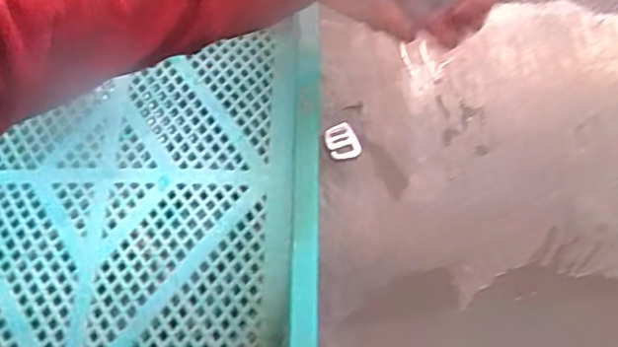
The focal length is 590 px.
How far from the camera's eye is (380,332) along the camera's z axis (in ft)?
1.490

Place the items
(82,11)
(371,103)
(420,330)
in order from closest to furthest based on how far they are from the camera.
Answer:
(82,11) < (420,330) < (371,103)

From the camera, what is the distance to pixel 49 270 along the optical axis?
0.477 metres

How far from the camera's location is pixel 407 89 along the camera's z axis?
1.820 ft

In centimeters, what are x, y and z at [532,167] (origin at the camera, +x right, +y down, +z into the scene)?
(19.2, -0.6, 50.4)

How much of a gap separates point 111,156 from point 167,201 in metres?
0.071

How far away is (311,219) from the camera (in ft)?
1.203

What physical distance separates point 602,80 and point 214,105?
1.181 feet

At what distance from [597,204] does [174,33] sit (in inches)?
14.52

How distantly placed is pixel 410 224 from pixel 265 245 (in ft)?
0.403

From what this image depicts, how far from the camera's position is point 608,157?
0.505 m

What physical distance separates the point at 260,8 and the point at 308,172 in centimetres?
10.6

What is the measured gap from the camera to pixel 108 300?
1.530ft

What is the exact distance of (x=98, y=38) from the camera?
297 millimetres

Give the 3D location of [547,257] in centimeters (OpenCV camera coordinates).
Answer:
(19.1, 6.8, 47.1)

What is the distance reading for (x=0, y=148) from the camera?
1.734 feet

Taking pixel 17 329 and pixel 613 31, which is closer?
pixel 17 329

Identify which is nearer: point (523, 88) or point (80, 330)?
point (80, 330)

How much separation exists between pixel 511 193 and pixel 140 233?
0.314 metres

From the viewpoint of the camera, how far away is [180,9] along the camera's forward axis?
0.320 m

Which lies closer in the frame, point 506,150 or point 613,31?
point 506,150

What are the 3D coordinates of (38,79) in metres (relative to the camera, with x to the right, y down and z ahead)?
(-0.132, -0.046, 0.286)

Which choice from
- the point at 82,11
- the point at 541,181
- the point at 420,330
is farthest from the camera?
the point at 541,181
